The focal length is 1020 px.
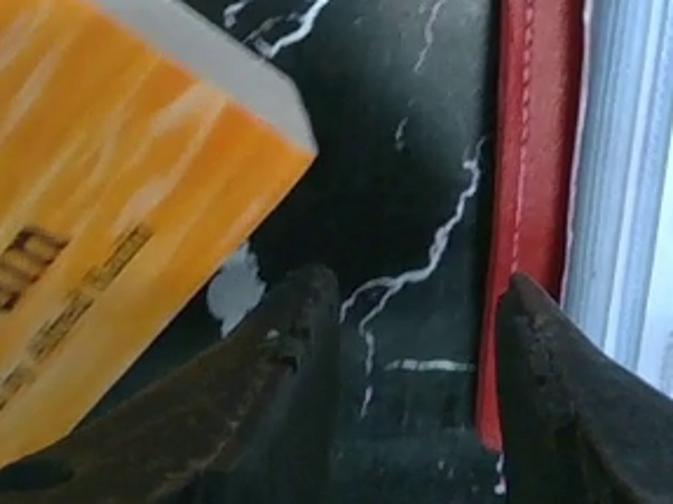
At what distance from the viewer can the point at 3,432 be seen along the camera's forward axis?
0.459 feet

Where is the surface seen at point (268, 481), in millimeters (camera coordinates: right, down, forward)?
(-5, 18, 84)

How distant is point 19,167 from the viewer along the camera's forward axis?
11.9 centimetres

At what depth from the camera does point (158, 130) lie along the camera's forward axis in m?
0.118

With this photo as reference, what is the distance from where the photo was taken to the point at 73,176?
12.0cm

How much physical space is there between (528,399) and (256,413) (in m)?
0.026

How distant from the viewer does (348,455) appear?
182 millimetres

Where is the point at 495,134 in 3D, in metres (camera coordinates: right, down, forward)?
(0.024, -0.018, 0.152)

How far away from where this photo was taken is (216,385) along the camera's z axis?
9.8 centimetres

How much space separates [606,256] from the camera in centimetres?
15.1

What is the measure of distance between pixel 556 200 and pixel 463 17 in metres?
0.034

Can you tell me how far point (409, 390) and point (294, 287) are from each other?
0.051 metres

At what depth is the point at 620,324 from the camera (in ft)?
0.513

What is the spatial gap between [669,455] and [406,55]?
0.260ft

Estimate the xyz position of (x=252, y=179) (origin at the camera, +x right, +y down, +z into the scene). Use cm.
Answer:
(-1.0, -0.9, 12.3)

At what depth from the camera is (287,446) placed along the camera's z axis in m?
0.094

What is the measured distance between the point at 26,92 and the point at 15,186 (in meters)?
0.012

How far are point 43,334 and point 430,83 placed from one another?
62 mm
